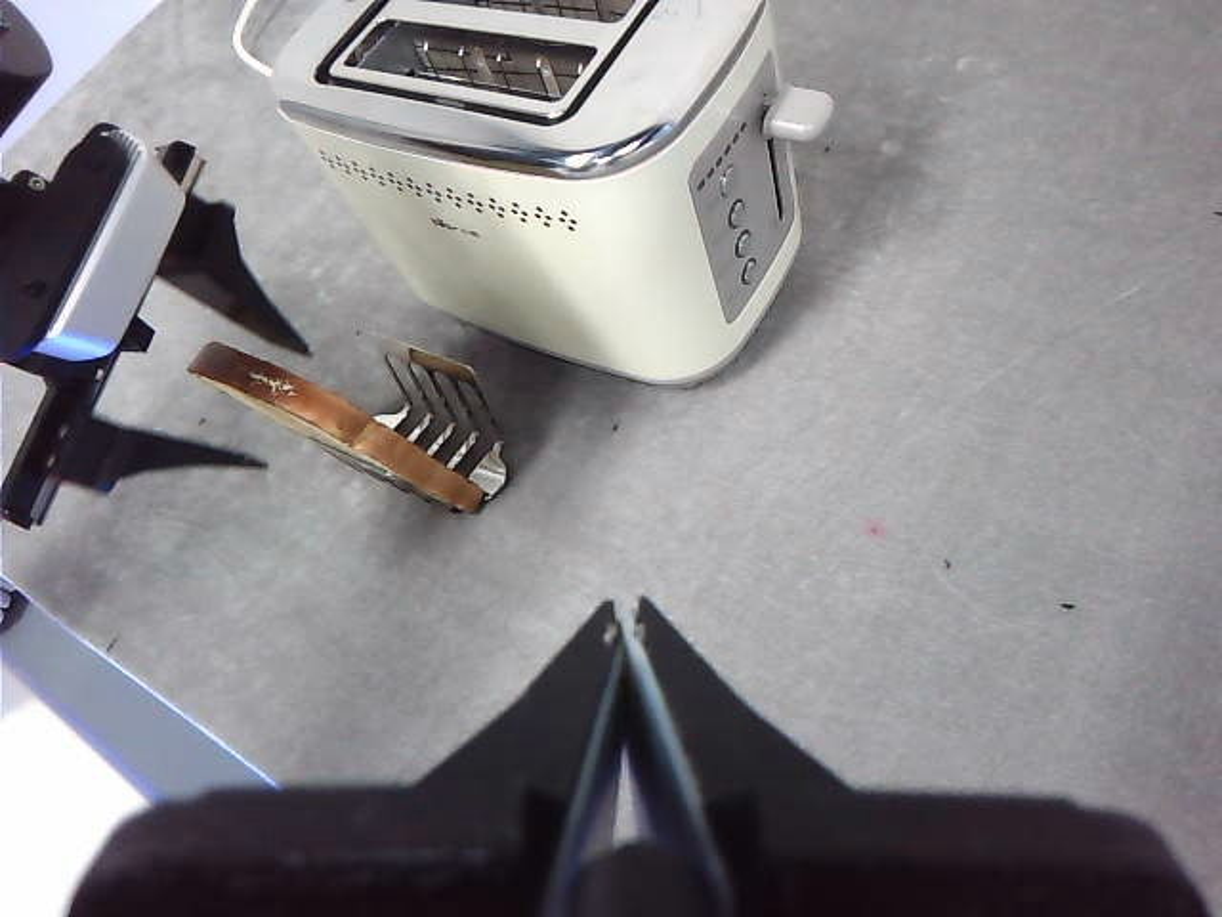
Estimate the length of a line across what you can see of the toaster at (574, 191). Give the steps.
Actual span ≈ 24.6 cm
Edge pixels: (342, 191), (795, 191)
Span in pixels = 795 - 342 = 453 px
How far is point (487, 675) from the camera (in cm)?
44.7
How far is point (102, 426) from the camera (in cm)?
33.3
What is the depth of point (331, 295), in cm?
62.3
